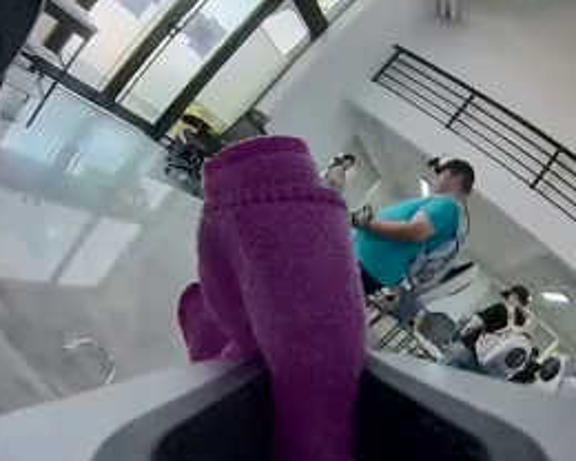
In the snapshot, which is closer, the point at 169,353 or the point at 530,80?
the point at 169,353

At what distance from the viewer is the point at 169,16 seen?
2.96m

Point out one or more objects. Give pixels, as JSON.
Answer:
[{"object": "purple cloth", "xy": [278, 267]}]

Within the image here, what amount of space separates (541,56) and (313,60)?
376.0 cm

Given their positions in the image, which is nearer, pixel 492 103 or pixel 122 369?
pixel 122 369

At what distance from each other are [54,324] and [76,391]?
0.07 m

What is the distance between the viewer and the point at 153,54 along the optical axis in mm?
3143

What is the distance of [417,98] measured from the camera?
4888 millimetres

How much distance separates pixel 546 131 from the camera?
3932 mm

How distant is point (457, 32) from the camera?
4.76 meters

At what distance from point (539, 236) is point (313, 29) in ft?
13.93

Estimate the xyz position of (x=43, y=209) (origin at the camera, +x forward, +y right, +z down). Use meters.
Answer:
(0.382, -0.317, -0.020)

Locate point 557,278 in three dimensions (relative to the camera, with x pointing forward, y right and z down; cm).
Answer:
(442.4, 425.1, 87.3)

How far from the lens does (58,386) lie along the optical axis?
238 mm

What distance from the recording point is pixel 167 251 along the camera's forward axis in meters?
0.58

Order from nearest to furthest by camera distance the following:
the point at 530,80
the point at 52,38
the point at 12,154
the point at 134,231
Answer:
the point at 12,154
the point at 134,231
the point at 52,38
the point at 530,80

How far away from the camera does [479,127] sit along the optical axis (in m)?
4.40

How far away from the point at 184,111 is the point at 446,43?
4484 mm
